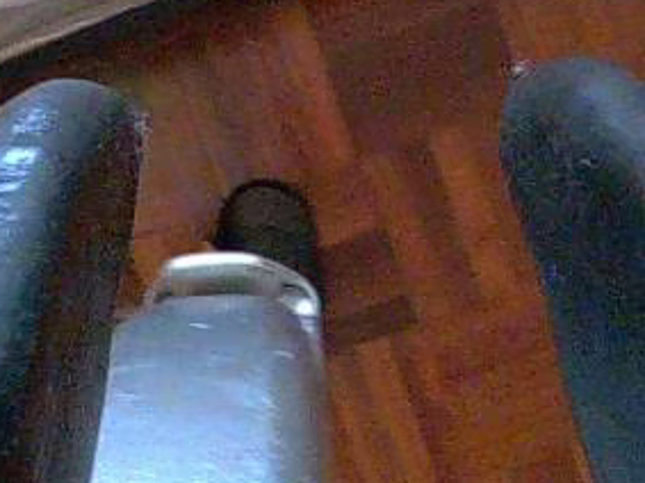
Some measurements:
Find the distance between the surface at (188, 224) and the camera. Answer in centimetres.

69.0cm

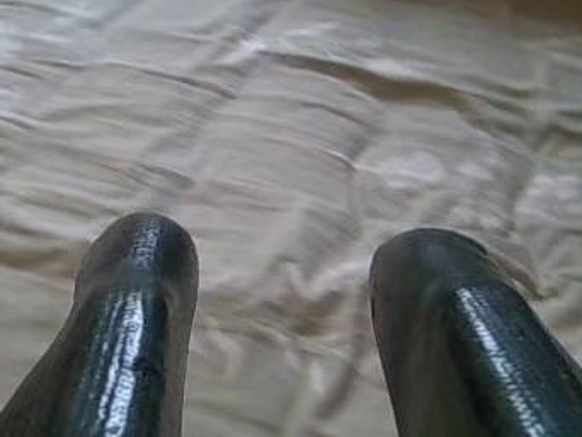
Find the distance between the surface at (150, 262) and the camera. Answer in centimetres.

8.4cm

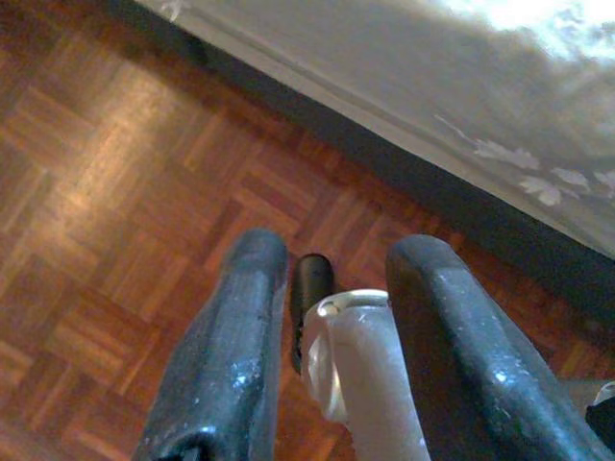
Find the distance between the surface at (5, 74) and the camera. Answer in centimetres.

64.7cm

